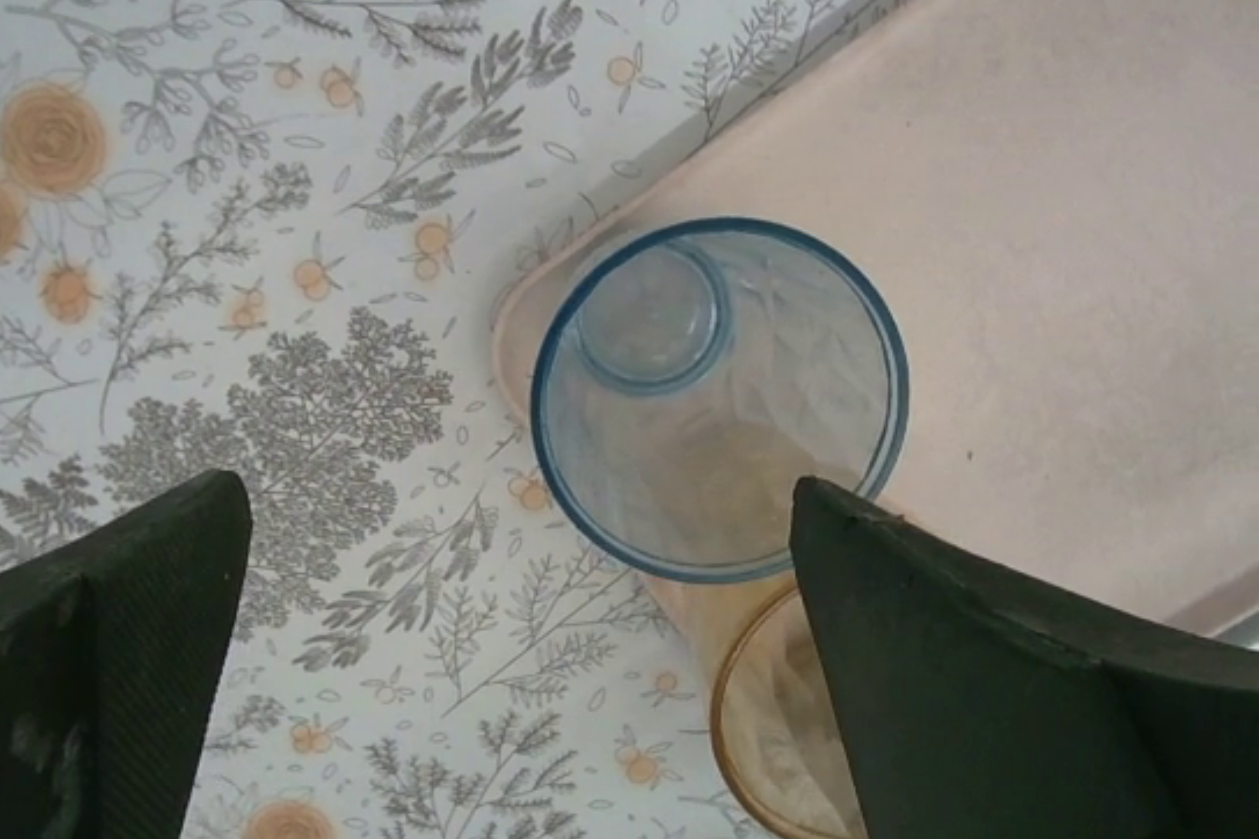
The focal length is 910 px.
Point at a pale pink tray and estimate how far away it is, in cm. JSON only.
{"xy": [1030, 156], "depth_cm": 32.0}
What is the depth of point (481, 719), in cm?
38.1
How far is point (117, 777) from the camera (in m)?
0.101
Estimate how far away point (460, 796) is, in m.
0.390
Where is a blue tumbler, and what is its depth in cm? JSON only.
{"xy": [719, 360], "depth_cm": 33.6}
